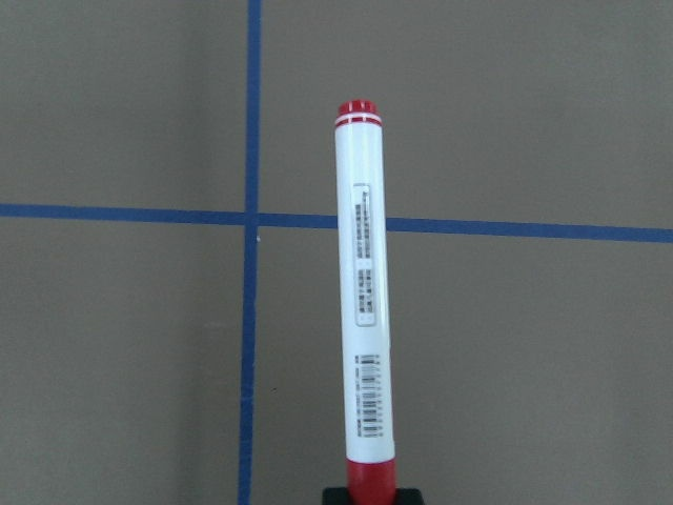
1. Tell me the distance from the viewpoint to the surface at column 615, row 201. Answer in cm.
35.6 cm.
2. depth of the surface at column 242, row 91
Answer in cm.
36.3 cm.
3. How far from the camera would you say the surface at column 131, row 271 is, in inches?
14.6 in.
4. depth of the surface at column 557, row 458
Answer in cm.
36.4 cm.
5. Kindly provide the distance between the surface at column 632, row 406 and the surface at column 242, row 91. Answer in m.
0.372 m.
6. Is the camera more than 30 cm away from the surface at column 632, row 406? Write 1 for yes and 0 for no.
1
